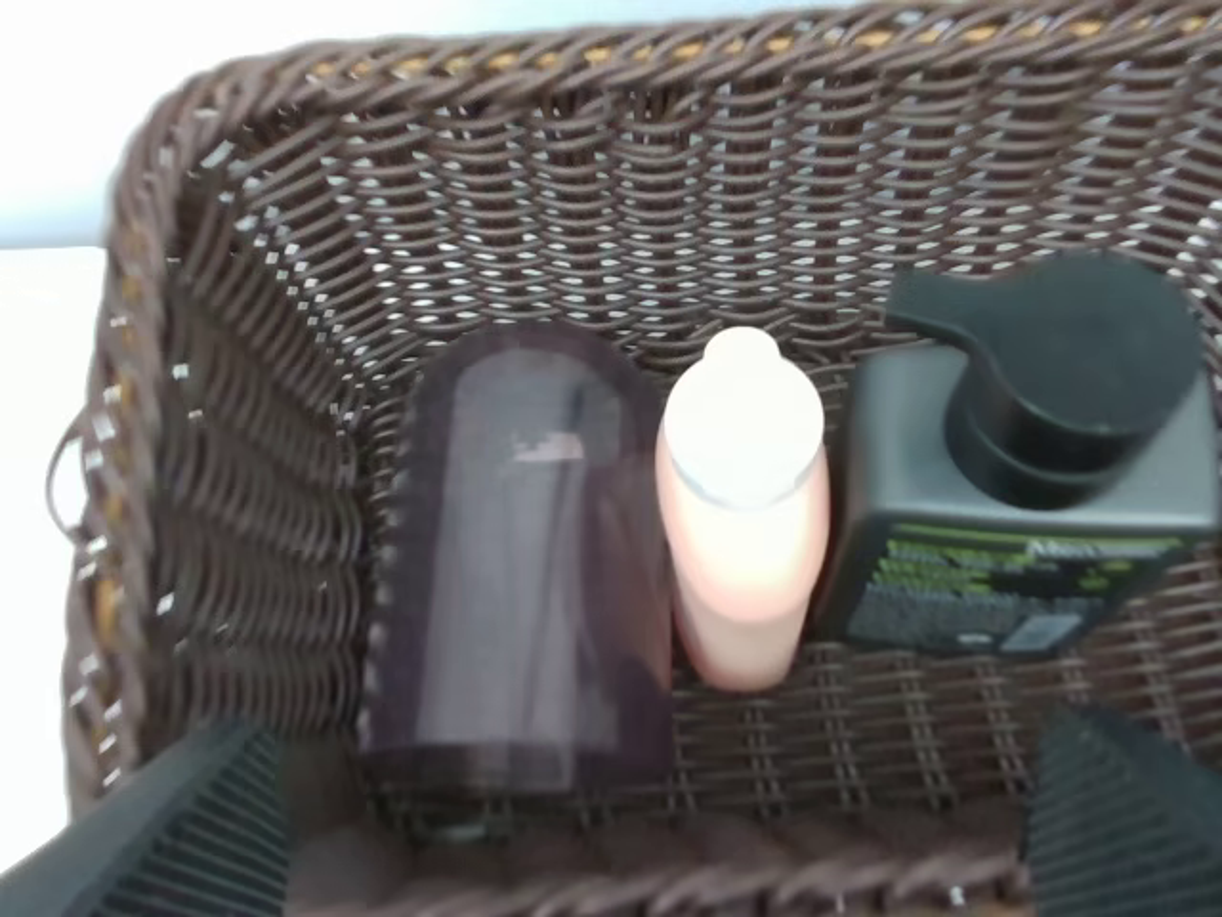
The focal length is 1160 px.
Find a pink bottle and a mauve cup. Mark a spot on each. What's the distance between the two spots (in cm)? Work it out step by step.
Pink bottle: pixel (745, 497), depth ≈ 20.4 cm
Mauve cup: pixel (520, 663), depth ≈ 24.8 cm
Offset across the image ≈ 5.7 cm
Depth offset = 24.8 - 20.4 = 4.4 cm
Straight-line distance = √(offset across the image² + depth offset²) = √(5.7² + 4.4²) = 7.2 cm
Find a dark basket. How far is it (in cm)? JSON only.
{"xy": [333, 209], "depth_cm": 29.3}
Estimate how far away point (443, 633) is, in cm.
25.4
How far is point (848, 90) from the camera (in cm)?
27.7
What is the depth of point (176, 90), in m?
0.27
